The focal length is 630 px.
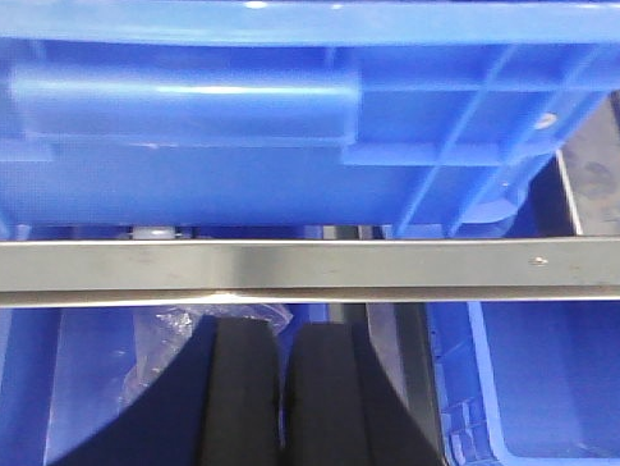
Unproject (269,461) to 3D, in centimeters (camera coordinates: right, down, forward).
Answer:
(-0.5, 3.0, 8.2)

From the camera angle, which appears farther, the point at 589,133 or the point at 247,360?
the point at 589,133

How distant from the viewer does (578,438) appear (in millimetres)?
889

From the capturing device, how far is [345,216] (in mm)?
315

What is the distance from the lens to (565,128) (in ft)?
0.797

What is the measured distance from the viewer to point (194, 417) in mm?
87

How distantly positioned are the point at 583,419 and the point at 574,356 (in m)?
0.085

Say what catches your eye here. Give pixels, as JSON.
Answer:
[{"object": "shelf rail", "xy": [258, 266]}]

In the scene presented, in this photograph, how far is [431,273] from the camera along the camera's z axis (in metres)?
0.342

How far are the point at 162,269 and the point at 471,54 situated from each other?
0.645 feet

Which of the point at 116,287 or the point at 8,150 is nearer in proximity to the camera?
the point at 8,150

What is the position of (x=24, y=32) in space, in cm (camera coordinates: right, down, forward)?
(-7.7, -5.5, 16.8)

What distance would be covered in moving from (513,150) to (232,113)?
109 mm

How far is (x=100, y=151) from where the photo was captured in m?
0.227

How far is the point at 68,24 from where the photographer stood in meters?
0.165

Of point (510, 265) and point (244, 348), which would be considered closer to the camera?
point (244, 348)

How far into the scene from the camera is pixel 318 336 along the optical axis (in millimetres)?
112

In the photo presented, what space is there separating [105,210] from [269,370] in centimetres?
20.9
